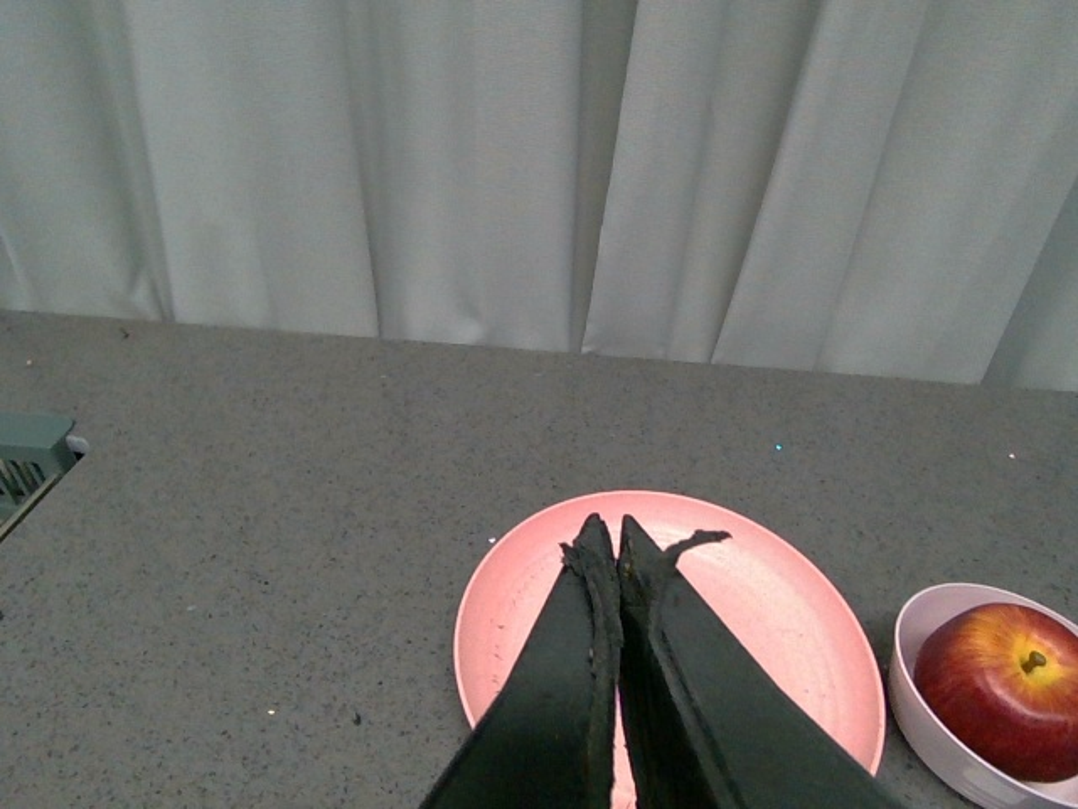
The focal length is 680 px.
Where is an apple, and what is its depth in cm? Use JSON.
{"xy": [997, 669], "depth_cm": 31.4}
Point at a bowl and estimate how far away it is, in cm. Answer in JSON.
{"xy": [960, 767], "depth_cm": 31.7}
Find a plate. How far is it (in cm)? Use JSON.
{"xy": [777, 602], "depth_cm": 40.9}
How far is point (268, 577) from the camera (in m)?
0.42
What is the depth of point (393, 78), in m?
0.53
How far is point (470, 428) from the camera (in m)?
0.55
